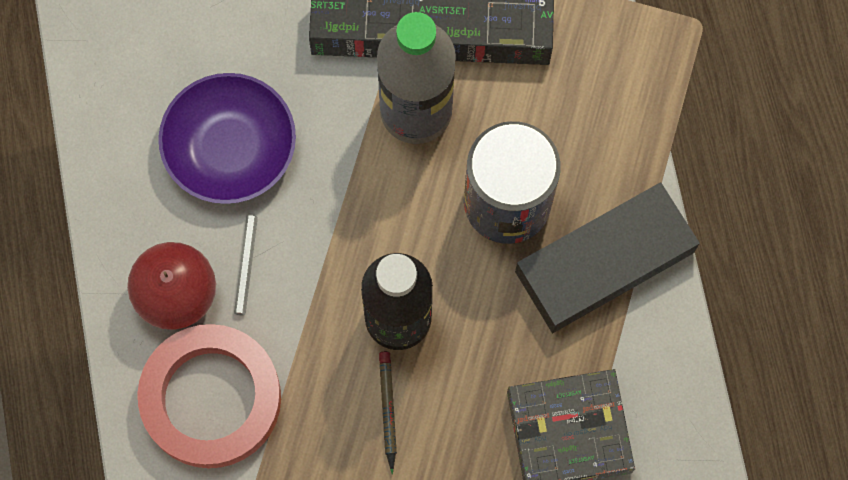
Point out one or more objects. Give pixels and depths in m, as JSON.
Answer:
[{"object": "bottle", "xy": [416, 79], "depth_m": 1.427}]

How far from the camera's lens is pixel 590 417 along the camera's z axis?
1475 mm

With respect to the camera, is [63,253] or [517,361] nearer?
[517,361]

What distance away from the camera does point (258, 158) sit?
155.6 centimetres

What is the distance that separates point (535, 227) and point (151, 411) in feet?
1.137

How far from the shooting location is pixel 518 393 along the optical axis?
148.0 cm

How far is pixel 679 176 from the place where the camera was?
8.328 feet

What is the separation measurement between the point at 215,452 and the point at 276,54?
35.2cm

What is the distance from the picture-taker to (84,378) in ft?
8.076

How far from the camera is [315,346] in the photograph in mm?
1517

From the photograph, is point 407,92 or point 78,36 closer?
point 407,92

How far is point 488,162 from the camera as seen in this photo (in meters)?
1.444

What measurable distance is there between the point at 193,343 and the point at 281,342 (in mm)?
74

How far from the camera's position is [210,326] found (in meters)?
1.496

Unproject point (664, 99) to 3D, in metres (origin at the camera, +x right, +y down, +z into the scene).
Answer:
(0.206, -0.121, 1.574)

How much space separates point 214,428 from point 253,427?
0.043 meters

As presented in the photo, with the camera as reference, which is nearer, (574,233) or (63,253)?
(574,233)

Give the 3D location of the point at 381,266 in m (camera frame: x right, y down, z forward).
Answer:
(-0.032, 0.020, 1.376)
